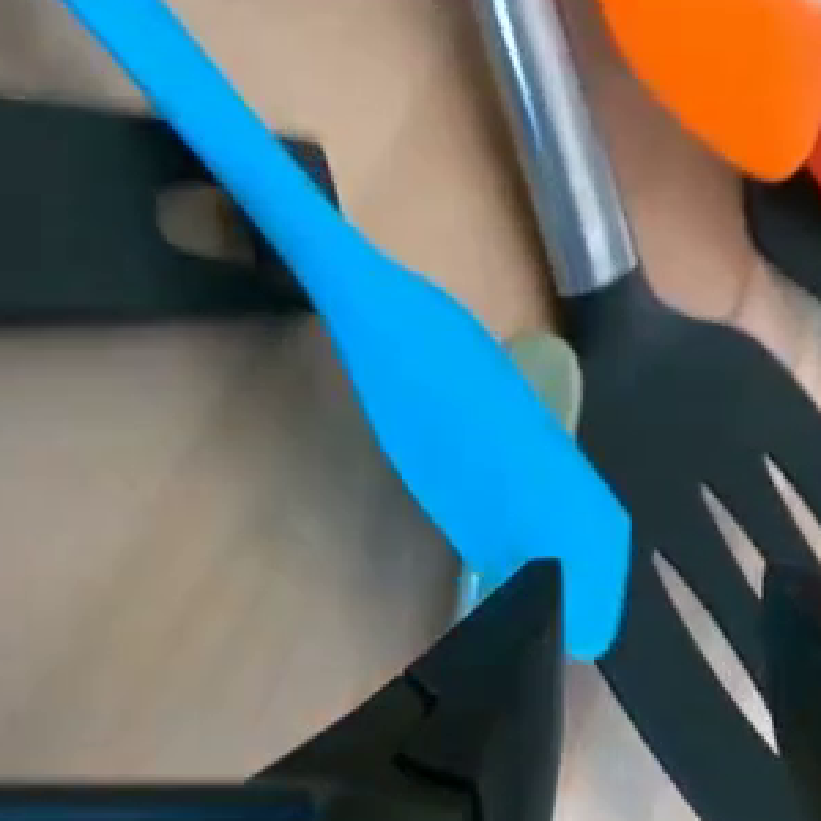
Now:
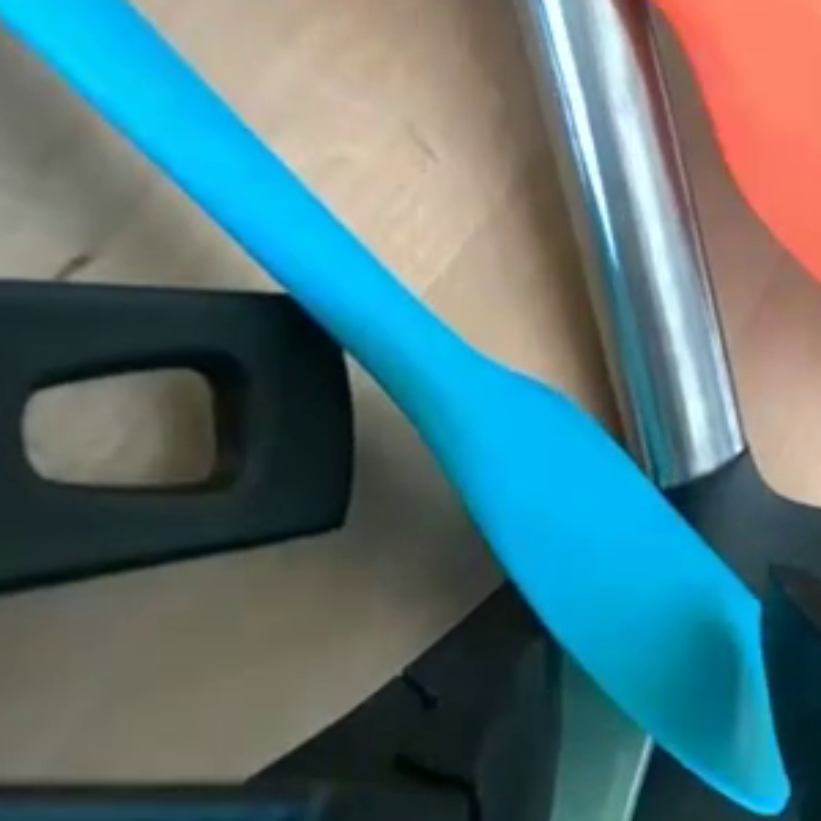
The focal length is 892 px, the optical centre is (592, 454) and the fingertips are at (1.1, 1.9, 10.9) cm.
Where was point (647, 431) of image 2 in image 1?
[560, 246]
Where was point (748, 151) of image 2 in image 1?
[627, 20]
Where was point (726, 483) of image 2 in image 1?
[624, 293]
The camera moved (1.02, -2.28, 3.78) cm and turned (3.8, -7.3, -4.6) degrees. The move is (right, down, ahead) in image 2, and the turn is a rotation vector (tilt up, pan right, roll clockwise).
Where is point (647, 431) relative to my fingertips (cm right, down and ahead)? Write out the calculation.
Same point in image 1: (560, 246)
Lens distortion: small
Corrected for the turn = (560, 246) rotated by (-3.8, 7.3, 4.6) degrees = (688, 309)
Disparity in y = 309 - 431 = -122 px
Pixels from centre = 309 - 454 = -145 px
Depth = (focal length * move down - pixels from centre * move ahead) / disparity = (892 * (-2.28) - (-145) * 3.78) / (-122) = (-2033.76 - (-548.1)) / (-122) = -1485.66 / (-122) = 12.2 cm
Right of the camera = (x - centre x) * depth / focal length = (647 - 592) * 12.2 / 892 = 0.8 cm
Down from the camera = (y - centre y) * depth / focal length = (431 - 454) * 12.2 / 892 = -0.3 cm
Offset = (right, down, depth) - fingertips = (0.8, -0.3, 12.2) - (1.1, 1.9, 10.9) = (-0.3, -2.2, 1.3) cm
If I closed now, would that point be between the fingertips? no
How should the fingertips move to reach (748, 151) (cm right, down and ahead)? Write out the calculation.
Same point in image 1: (627, 20)
Lens distortion: small
Corrected for the turn = (627, 20) rotated by (-3.8, 7.3, 4.6) degrees = (771, 94)
Disparity in y = 94 - 151 = -57 px
Pixels from centre = 94 - 454 = -360 px
Depth = (focal length * move down - pixels from centre * move ahead) / disparity = (892 * (-2.28) - (-360) * 3.78) / (-57) = (-2033.76 - (-1360.8)) / (-57) = -672.96 / (-57) = 11.8 cm
Right of the camera = (x - centre x) * depth / focal length = (748 - 592) * 11.8 / 892 = 2.1 cm
Down from the camera = (y - centre y) * depth / focal length = (151 - 454) * 11.8 / 892 = -4.0 cm
Offset = (right, down, depth) - fingertips = (2.1, -4.0, 11.8) - (1.1, 1.9, 10.9) = (1.0, -5.9, 0.9) cm
If I closed now, would that point be between the fingertips? no
